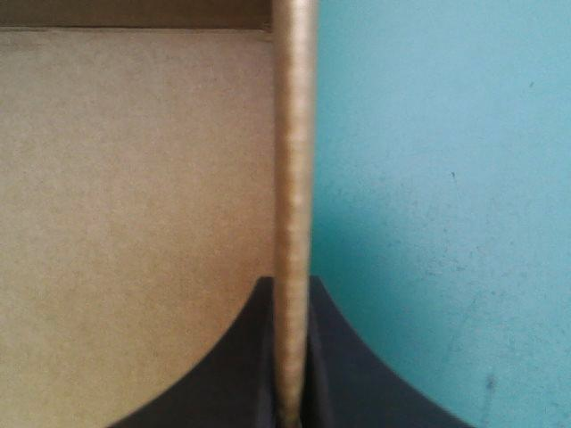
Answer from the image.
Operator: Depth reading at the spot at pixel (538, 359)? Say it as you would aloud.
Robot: Two hundred ninety-three millimetres
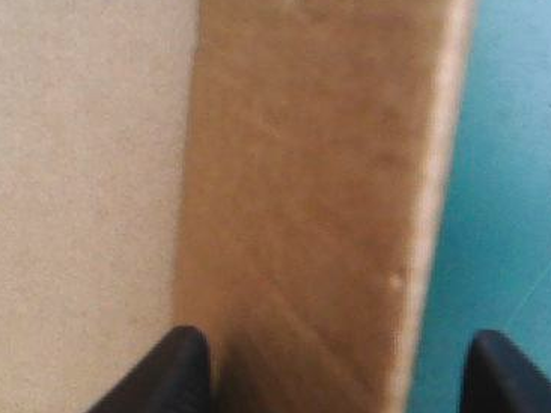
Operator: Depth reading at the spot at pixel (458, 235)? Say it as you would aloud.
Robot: One hundred seventy-one millimetres
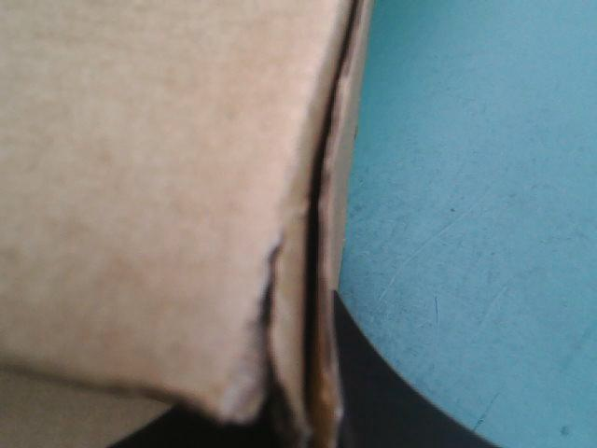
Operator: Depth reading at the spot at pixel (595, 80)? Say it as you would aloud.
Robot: Two hundred eighty-four millimetres
